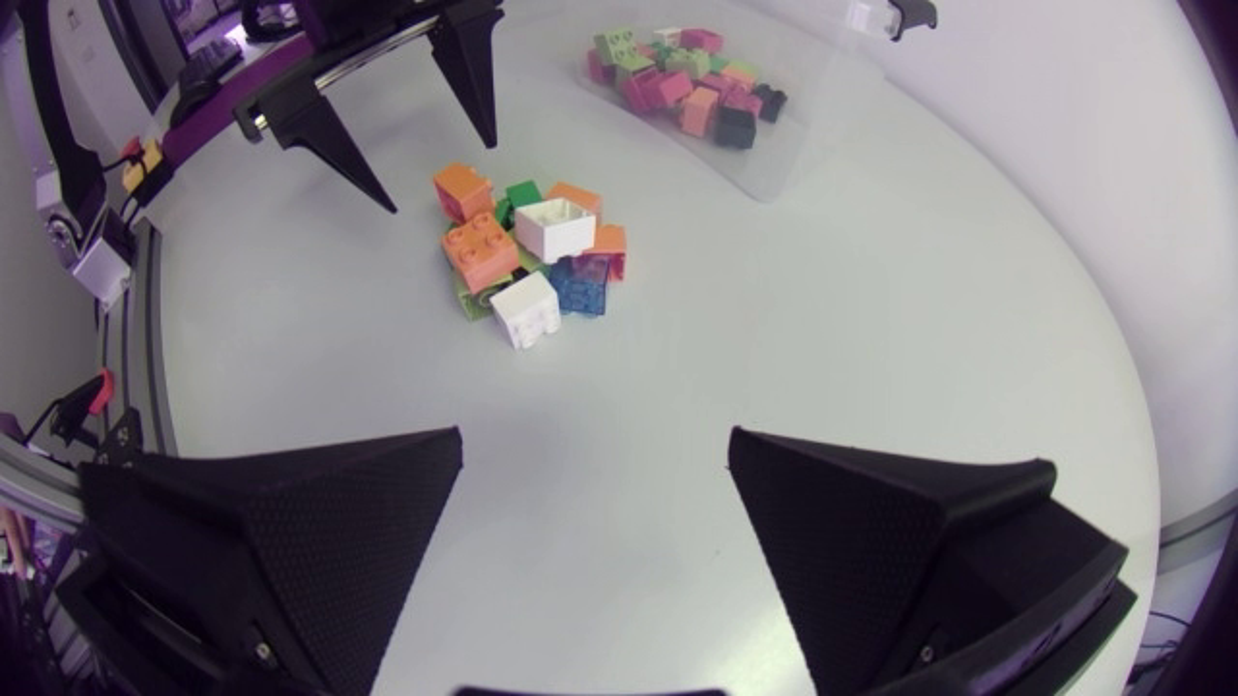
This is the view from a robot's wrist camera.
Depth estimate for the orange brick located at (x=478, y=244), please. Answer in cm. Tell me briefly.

The orange brick located at (x=478, y=244) sits about 22.4 centimetres away.

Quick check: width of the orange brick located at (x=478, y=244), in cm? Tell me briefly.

I'd say 3.2 centimetres.

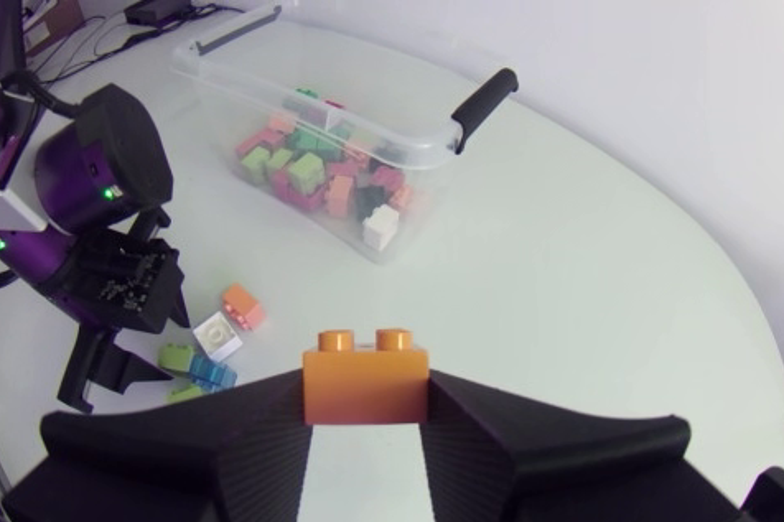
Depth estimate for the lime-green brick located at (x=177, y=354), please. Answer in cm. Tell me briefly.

The lime-green brick located at (x=177, y=354) sits about 28.1 centimetres away.

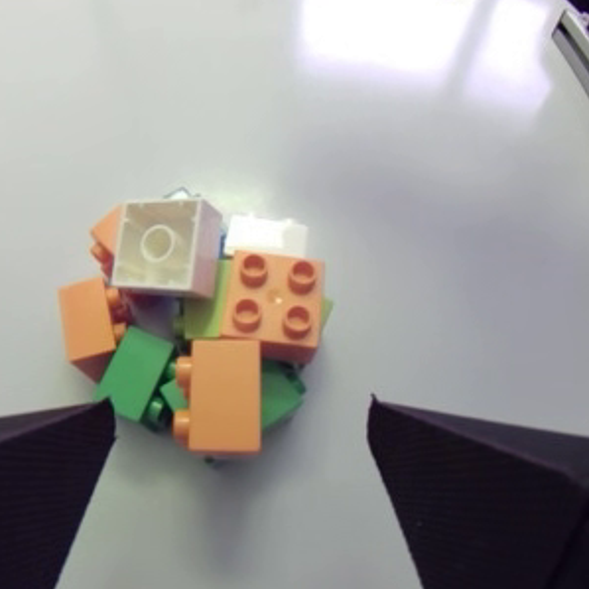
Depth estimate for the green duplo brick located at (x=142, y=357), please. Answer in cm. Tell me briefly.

The green duplo brick located at (x=142, y=357) sits about 15.5 centimetres away.

